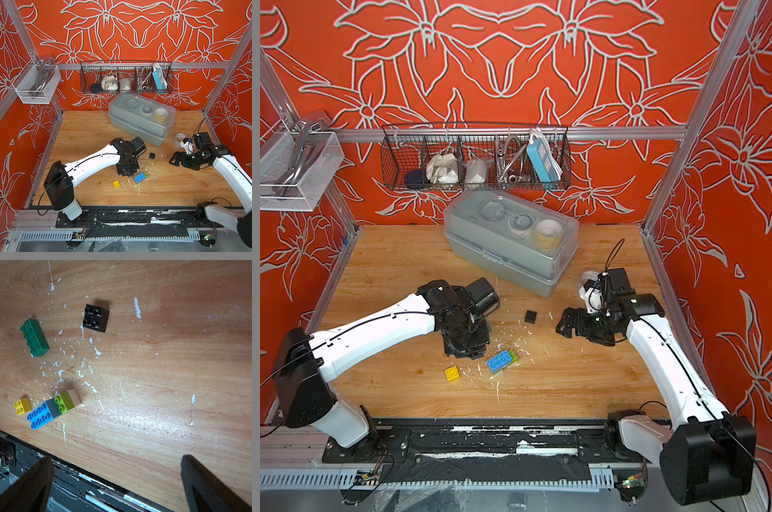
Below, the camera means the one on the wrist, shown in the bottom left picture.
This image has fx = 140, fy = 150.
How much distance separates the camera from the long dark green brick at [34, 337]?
About 279 millimetres

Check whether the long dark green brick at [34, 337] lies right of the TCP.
No

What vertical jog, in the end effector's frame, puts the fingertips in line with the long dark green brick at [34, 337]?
38 millimetres up

